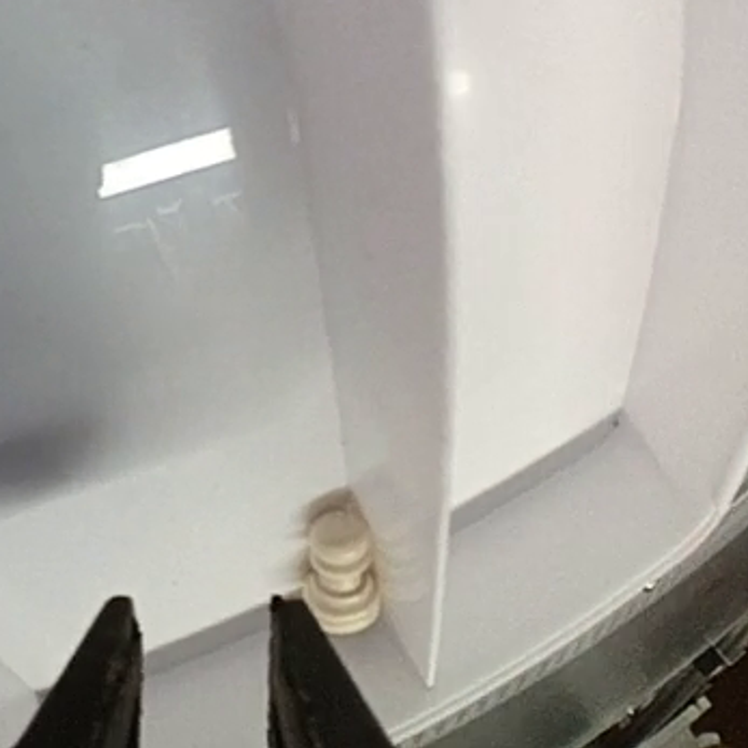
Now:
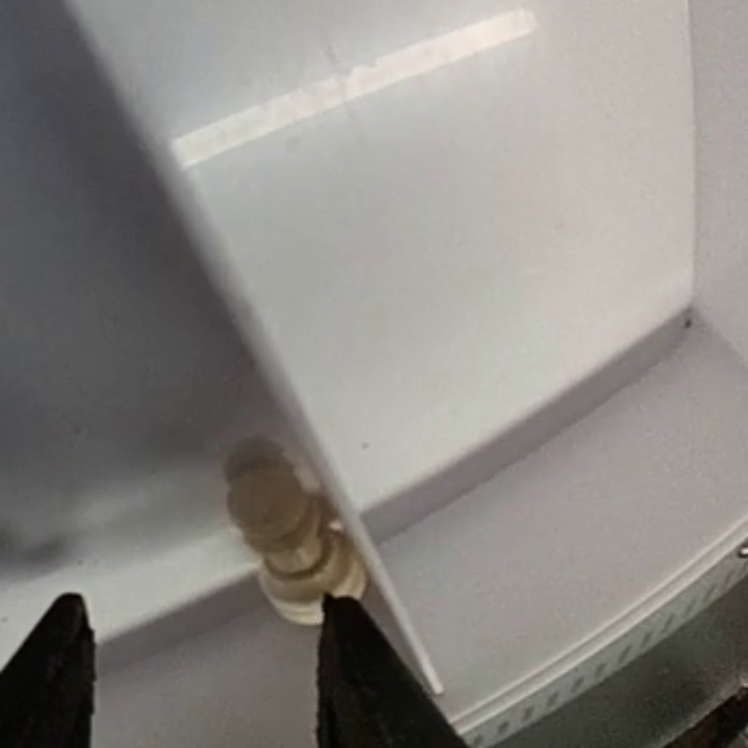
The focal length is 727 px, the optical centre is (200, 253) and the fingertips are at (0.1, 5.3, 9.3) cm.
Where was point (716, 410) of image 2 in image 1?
[630, 488]
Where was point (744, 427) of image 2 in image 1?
[656, 503]
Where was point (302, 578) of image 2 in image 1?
[348, 597]
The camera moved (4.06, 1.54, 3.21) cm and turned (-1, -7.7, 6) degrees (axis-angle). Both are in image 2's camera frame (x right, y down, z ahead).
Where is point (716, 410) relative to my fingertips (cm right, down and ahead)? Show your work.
In image 1: (630, 488)
Lens distortion: too large to triangulate
Depth ≈ 10.8 cm
Right of the camera ≈ 9.4 cm
Down from the camera ≈ 2.9 cm
From the fingertips = (right, down, depth) - fingertips = (9.4, 2.9, 10.8) - (0.1, 5.3, 9.3) = (9.3, -2.4, 1.5) cm
Would the fingertips close on that exact spot? no
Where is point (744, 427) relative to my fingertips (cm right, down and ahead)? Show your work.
In image 1: (656, 503)
Lens distortion: too large to triangulate
Depth ≈ 10.3 cm
Right of the camera ≈ 9.8 cm
Down from the camera ≈ 3.1 cm
From the fingertips = (right, down, depth) - fingertips = (9.8, 3.1, 10.3) - (0.1, 5.3, 9.3) = (9.7, -2.2, 1.0) cm
Would the fingertips close on that exact spot? no
